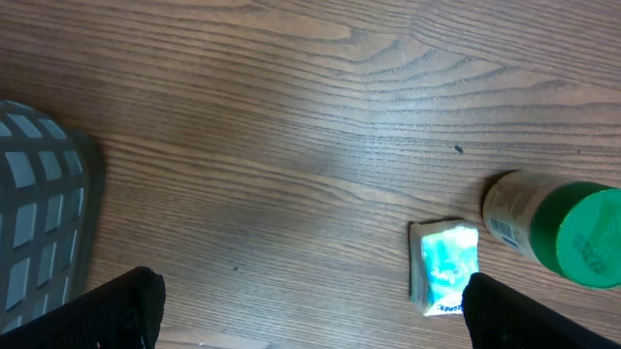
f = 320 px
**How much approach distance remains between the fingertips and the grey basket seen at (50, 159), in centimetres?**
Around 9.8 centimetres.

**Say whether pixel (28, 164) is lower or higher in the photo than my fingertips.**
Higher.

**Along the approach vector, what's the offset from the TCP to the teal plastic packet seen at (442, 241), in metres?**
Around 0.131 metres.

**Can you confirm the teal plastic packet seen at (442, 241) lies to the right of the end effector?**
Yes.

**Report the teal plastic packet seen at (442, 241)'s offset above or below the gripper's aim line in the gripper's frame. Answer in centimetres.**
8.5 centimetres down.

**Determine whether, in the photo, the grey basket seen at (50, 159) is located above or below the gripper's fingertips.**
Above.

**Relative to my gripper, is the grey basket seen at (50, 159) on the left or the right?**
Left.

